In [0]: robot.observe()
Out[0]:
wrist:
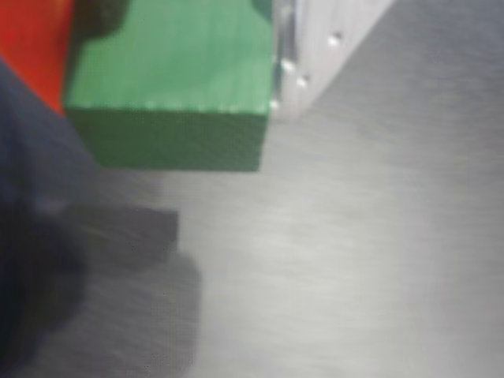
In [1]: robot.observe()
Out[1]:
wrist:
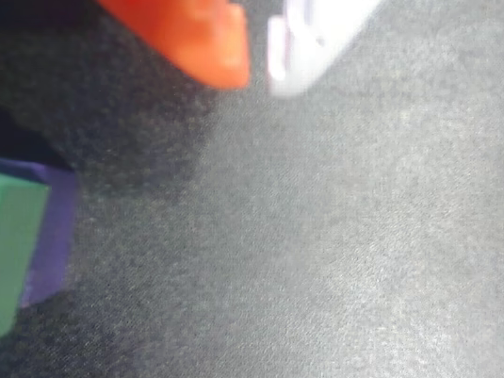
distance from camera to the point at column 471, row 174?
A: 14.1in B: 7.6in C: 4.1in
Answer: C
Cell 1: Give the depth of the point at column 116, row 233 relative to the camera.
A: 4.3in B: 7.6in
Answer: A
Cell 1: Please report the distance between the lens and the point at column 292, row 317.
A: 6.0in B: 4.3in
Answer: B
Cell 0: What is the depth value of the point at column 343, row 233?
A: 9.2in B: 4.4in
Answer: B
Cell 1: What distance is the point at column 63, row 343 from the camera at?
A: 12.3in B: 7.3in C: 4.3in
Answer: C
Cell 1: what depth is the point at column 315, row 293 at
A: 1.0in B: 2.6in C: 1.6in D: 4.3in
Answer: D
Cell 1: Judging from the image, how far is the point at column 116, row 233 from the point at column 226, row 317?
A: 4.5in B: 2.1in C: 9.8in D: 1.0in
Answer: D
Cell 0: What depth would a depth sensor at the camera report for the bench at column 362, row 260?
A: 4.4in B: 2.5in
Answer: A
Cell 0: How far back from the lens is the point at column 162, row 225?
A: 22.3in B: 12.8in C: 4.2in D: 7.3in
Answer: C
